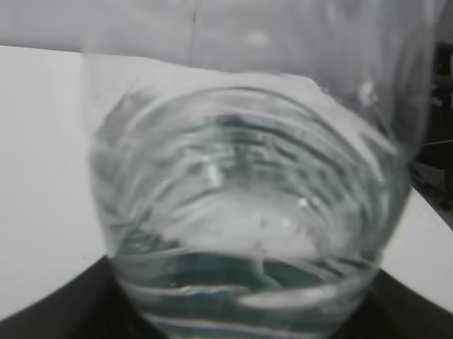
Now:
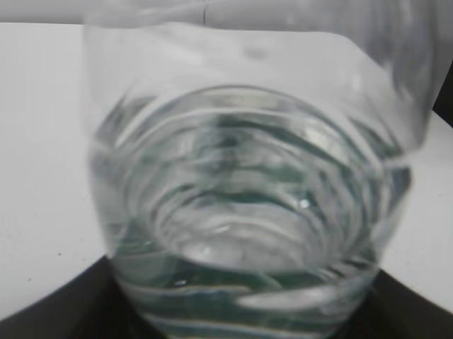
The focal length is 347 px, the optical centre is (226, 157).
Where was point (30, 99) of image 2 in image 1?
[48, 126]
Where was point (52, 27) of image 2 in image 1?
[53, 55]
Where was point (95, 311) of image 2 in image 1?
on the gripper
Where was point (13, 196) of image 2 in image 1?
[50, 211]
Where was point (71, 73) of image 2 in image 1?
[79, 102]
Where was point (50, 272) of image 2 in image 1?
hidden
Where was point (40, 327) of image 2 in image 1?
on the gripper
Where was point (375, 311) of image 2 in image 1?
on the gripper
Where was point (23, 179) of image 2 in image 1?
[56, 197]
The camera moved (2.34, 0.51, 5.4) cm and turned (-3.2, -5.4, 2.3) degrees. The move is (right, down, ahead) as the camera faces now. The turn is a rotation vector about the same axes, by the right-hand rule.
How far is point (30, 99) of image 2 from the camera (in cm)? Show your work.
In image 1: (48, 126)
Lens distortion: small
Without the rotation = (48, 126) rotated by (3.2, 5.4, -2.3) degrees = (85, 114)
Disparity in x = 85 − 30 = 55 px
Pixels from centre = 85 − 226 = -141 px
Depth = (focal length × move right − pixels from centre × move ahead) / disparity = (347 × 2.34 − (-141) × 5.4) / 55 = (811.98 − (-761.4)) / 55 = 1573.38 / 55 = 28.6 cm
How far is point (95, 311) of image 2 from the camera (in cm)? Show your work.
In image 1: it moves with the camera, so can't triangulate
Depth by eye ≈ 7.2 cm
